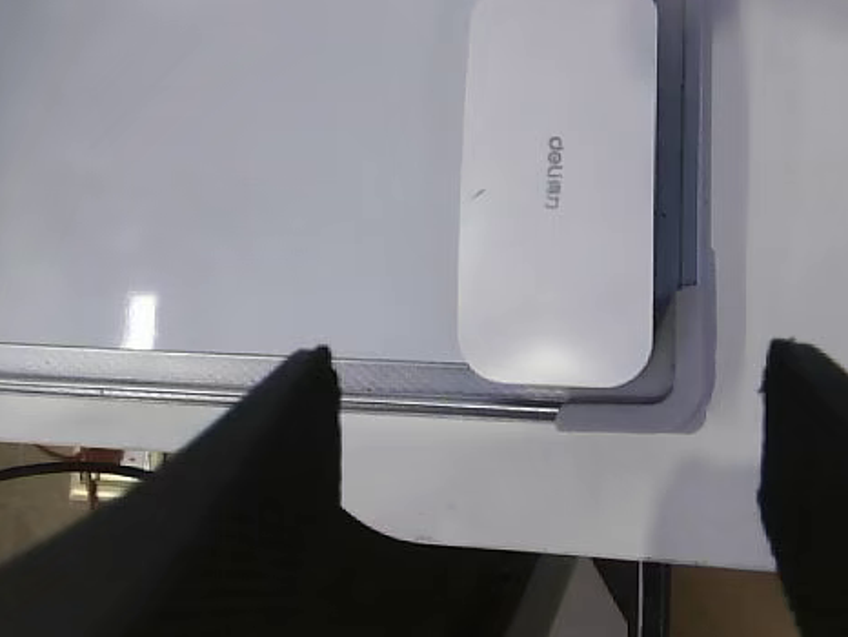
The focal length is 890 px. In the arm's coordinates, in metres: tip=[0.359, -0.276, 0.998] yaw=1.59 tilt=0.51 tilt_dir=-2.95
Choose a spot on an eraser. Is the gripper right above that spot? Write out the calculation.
Eraser: pixel (559, 175)
Spot straight below the gripper: (583, 336)
Offset right in the picture ≈ -0.007 m
Offset up in the picture ≈ 0.050 m
Picture right, in the arm's axes = (cos(yaw), sin(yaw)) = (cos(1.59), sin(1.59)) = (-0.019, 1.000)
Picture up, in the arm's axes = (-sin(yaw), cos(yaw)) = (-1.000, -0.019)
Move = offset right × picture right + offset up × picture up = -0.007 × (-0.019, 1.000) + 0.050 × (-1.000, -0.019) = (-0.050, -0.008) m
Goal = tip + move = (0.359, -0.276) + (-0.050, -0.008) = (0.309, -0.284) m
Distance to move = √((-0.050)² + (-0.008)²) = 0.051 m
Lined up (within 0.02 m)? 0.051 ≥ 0.02, so no
